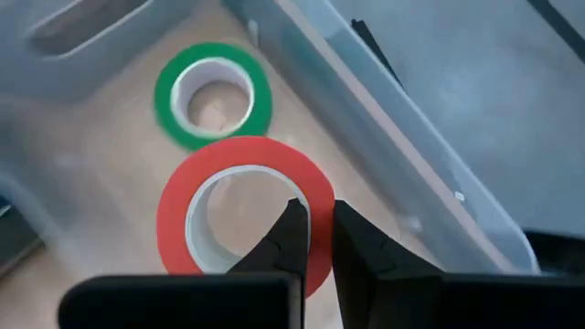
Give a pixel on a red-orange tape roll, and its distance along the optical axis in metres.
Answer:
(244,215), 0.175 metres

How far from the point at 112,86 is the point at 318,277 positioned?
16.5cm

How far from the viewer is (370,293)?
0.062 meters

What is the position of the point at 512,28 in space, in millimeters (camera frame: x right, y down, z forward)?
(156, -95, 208)

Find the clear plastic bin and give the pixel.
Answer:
[430,197]

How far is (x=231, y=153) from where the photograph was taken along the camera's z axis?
0.101m

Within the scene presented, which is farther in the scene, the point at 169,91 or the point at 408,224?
the point at 408,224

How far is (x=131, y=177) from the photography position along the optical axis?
0.563 ft

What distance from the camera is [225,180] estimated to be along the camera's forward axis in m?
0.176

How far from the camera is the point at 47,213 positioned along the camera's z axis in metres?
0.165

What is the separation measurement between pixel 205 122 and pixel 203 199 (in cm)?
8.1

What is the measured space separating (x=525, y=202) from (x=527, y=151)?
0.114 feet

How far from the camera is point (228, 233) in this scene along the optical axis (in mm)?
172

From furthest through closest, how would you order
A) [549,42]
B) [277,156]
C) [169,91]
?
[549,42]
[169,91]
[277,156]

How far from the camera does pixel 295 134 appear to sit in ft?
0.597

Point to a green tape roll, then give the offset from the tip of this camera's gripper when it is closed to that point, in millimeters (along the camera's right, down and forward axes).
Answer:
[213,96], offset (-58, -59, 72)

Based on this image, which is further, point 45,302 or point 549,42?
point 549,42

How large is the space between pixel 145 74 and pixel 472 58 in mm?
214

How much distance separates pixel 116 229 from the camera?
168 millimetres

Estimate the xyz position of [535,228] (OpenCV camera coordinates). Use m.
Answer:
(0.159, 0.042, 0.192)
